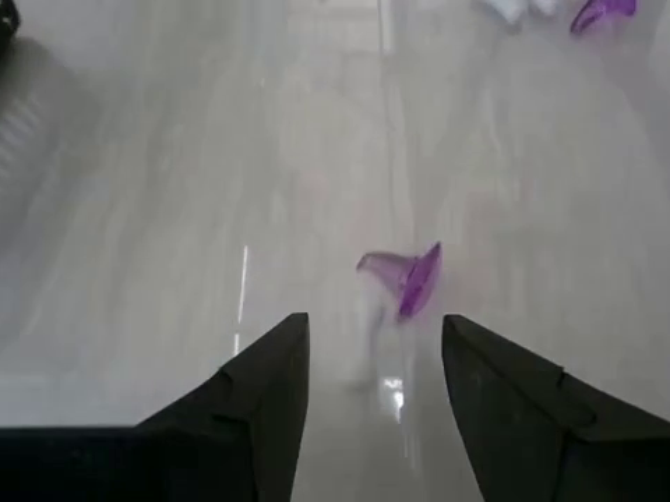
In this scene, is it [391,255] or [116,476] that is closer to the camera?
[116,476]

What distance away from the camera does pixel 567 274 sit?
0.444ft

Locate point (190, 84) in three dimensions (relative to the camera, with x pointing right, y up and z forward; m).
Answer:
(-0.054, 0.062, 0.169)

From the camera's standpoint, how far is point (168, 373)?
12.4 cm

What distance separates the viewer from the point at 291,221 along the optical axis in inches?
5.65

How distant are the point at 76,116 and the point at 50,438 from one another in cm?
16.0

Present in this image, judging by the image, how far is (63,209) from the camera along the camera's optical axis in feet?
0.480

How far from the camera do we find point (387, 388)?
121 millimetres

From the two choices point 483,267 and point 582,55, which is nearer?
point 483,267

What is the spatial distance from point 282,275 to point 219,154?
5.1cm

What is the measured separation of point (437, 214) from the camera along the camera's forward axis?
0.474ft

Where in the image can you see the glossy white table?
(137,251)

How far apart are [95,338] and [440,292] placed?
100 mm

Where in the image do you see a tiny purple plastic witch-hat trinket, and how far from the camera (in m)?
(405, 279), 0.135 m

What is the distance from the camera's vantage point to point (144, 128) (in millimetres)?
160

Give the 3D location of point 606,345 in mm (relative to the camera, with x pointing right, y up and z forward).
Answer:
(76, -27, 126)

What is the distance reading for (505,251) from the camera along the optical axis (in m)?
0.139

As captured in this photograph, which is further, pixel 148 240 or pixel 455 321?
pixel 148 240

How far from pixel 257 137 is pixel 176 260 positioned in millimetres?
51
